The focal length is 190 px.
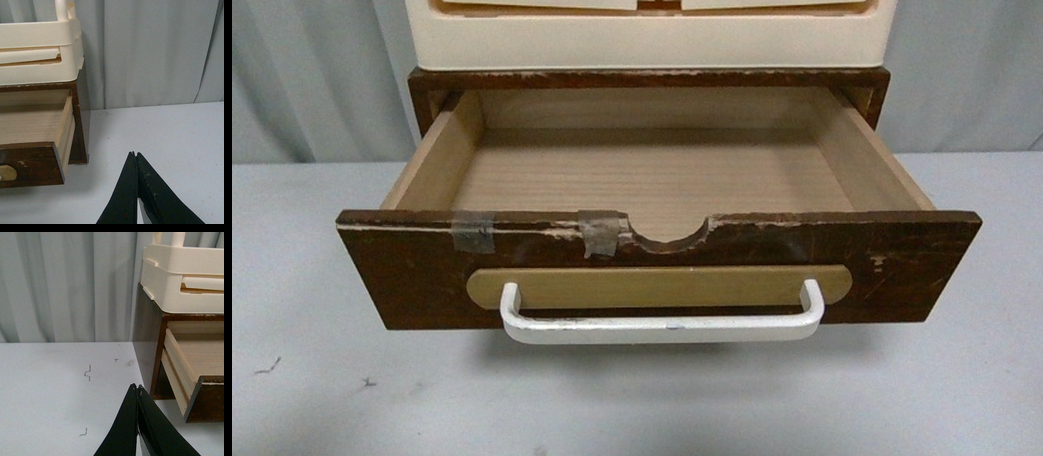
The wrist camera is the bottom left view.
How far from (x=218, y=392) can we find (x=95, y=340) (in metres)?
0.499

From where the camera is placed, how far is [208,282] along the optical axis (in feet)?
1.015

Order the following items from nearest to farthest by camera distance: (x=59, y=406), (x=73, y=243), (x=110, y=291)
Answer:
(x=59, y=406), (x=73, y=243), (x=110, y=291)

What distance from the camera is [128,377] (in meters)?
0.516

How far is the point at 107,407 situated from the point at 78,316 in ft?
1.071

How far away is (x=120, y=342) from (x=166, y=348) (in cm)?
35.1

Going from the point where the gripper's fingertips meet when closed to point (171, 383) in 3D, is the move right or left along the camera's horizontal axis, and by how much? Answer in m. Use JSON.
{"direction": "right", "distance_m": 0.090}

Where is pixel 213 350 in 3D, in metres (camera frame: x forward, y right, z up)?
(0.392, 0.217, -0.015)

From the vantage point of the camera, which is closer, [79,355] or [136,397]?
[136,397]

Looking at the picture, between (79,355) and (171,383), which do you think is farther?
(79,355)

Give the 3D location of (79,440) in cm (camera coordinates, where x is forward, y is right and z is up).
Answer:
(35.3, -6.2, -18.5)

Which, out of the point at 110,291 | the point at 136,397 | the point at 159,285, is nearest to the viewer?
the point at 136,397

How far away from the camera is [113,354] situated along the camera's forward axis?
612 millimetres

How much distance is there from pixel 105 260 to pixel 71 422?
43.2 cm

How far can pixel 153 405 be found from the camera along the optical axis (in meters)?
0.081

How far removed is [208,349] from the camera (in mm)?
396

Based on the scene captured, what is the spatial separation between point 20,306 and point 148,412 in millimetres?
609

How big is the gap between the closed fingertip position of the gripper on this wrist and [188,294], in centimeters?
27.0

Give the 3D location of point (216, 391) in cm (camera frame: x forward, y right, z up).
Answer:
(21.0, 12.0, -5.5)

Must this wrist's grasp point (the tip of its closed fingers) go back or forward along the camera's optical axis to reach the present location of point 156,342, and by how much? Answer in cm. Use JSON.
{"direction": "forward", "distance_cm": 25.9}

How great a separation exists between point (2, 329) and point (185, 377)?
62.5cm

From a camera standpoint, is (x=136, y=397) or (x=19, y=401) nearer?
(x=136, y=397)

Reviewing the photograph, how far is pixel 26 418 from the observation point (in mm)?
396

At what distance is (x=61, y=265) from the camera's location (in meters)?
0.532

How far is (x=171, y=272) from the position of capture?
30.8 cm

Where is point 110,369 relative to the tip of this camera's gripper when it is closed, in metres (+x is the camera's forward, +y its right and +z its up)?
(0.442, -0.014, -0.051)

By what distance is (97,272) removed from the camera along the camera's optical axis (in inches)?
21.45
